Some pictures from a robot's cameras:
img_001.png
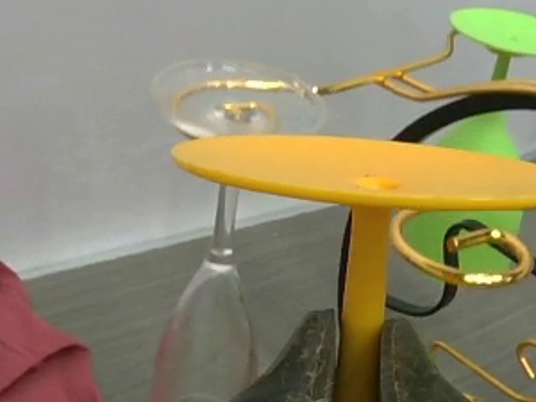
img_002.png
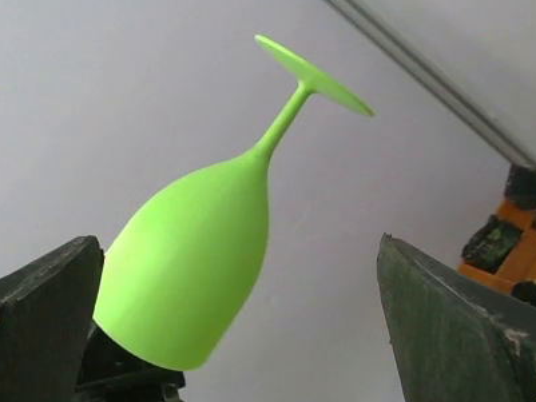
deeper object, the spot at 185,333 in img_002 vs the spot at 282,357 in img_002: The spot at 282,357 in img_002.
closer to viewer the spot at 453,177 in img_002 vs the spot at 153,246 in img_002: The spot at 153,246 in img_002.
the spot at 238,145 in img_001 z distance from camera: 142 millimetres.
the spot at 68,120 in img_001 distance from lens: 542 millimetres.
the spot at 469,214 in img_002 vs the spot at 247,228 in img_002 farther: The spot at 469,214 in img_002.
